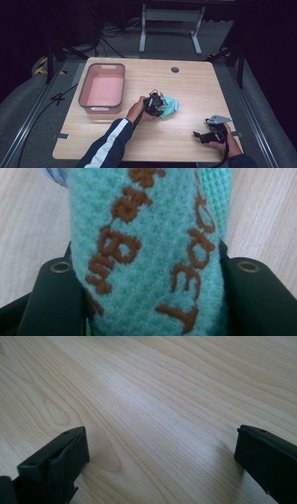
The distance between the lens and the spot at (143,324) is 68 mm.
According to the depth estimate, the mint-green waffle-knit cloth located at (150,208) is 64 mm from the camera.
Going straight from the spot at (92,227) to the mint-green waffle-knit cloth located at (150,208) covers 15 mm.
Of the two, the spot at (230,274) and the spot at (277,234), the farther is the spot at (277,234).
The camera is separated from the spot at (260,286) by 74 mm.
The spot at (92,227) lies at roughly 64 mm from the camera.
